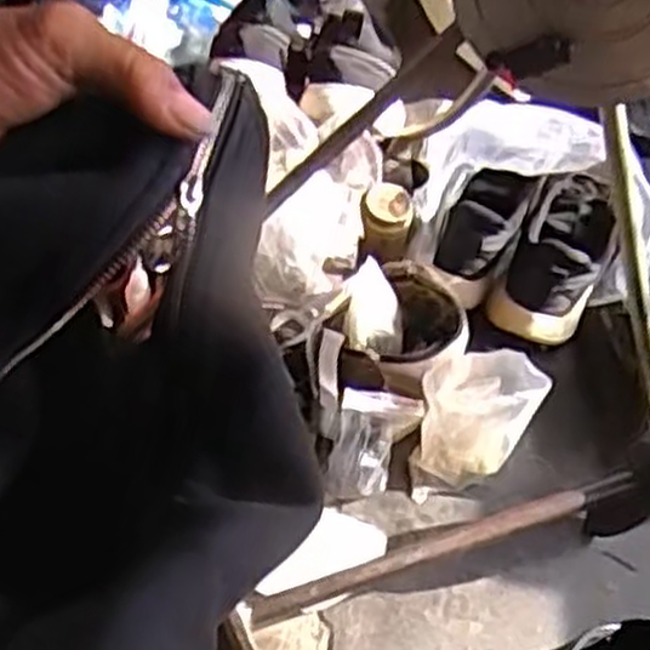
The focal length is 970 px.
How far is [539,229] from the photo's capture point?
3.054 ft

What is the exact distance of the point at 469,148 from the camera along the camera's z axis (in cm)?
93.5

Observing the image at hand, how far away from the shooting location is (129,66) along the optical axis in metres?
0.344

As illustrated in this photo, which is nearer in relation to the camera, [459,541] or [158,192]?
[158,192]

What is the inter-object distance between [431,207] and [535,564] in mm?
334

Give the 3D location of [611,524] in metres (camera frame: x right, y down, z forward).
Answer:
(0.243, 0.170, 0.834)

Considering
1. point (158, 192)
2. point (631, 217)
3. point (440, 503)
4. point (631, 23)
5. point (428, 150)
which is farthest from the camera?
point (428, 150)

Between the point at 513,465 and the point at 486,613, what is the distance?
5.53 inches

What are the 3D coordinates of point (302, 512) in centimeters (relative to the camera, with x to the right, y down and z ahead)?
(-0.9, 7.3, 37.4)

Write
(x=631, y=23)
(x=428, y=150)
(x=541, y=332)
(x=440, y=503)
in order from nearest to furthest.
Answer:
(x=631, y=23) < (x=440, y=503) < (x=541, y=332) < (x=428, y=150)

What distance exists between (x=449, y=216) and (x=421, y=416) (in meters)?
0.195

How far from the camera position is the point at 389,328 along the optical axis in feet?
2.750

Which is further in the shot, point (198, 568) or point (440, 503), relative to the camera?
point (440, 503)

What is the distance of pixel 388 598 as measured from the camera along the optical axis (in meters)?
0.778

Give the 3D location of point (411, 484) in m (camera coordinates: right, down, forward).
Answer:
(0.075, 0.138, 0.840)

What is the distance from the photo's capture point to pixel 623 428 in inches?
35.41

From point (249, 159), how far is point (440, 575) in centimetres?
50.1

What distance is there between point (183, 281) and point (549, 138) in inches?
26.48

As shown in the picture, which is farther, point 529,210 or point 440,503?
point 529,210

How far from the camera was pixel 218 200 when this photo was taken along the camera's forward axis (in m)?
0.375

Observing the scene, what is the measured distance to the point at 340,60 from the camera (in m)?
0.906

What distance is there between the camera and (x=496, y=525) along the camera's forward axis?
2.405 ft

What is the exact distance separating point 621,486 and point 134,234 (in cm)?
52.0
